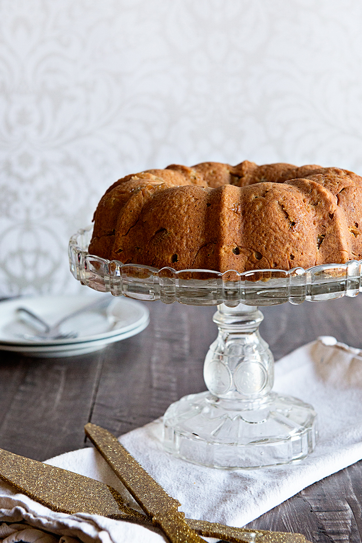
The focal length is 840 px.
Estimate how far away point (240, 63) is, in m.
1.45
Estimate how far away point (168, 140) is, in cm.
148.7
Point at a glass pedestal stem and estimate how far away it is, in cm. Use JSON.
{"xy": [240, 404], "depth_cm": 82.3}
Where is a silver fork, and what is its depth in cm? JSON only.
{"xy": [55, 326], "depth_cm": 109.1}
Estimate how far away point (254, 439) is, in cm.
79.0
